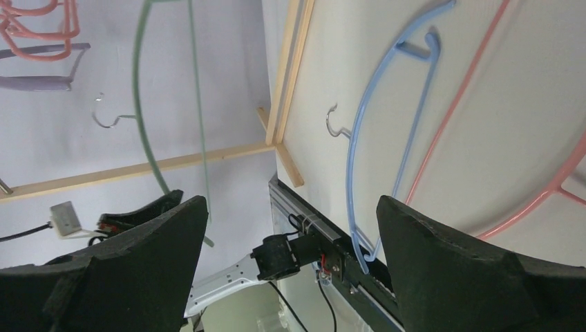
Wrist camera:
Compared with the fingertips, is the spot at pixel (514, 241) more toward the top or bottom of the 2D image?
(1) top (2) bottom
2
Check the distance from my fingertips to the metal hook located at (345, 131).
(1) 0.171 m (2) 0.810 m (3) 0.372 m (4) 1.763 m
3
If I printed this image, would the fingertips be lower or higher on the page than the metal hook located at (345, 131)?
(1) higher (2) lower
2
